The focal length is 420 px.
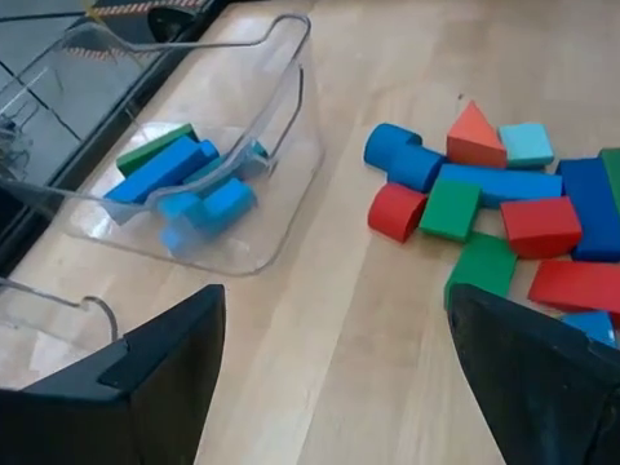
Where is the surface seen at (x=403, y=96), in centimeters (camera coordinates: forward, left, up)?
(37.3, -8.2, 12.0)

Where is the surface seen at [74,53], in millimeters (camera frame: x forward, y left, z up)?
(379, 219, 166)

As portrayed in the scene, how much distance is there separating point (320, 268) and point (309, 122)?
15.7 centimetres

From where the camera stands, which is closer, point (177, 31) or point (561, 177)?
point (561, 177)

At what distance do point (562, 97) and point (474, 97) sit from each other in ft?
0.208

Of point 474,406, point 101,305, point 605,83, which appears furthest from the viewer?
point 605,83

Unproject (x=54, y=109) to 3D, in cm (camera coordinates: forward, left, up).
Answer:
(38.4, 24.0, 11.6)

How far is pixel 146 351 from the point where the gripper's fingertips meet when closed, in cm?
5.3

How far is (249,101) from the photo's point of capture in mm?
423

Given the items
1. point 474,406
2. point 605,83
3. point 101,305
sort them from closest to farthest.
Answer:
point 474,406 → point 101,305 → point 605,83

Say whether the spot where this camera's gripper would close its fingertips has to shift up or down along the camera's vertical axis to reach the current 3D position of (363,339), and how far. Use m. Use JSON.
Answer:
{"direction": "down", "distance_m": 0.042}

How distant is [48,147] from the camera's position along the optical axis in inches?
15.34

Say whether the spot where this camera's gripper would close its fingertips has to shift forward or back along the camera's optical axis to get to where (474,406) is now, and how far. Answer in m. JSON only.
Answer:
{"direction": "forward", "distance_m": 0.102}

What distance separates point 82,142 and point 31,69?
3.45 inches

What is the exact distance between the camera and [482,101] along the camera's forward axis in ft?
1.135

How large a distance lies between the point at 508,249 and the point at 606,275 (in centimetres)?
4.9

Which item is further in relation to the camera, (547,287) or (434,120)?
(434,120)

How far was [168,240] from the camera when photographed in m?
0.310

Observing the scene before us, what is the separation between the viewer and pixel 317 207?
0.317 metres

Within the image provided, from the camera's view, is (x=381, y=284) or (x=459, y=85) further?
(x=459, y=85)

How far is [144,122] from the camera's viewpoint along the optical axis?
44.5 cm

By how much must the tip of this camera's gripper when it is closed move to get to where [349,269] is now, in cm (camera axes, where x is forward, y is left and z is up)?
(16.8, -1.9, -0.4)

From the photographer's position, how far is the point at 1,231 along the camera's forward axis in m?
0.367

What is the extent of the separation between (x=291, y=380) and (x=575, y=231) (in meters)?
0.180

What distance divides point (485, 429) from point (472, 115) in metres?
0.203

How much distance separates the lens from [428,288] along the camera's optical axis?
0.843ft

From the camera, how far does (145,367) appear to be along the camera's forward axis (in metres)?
0.064
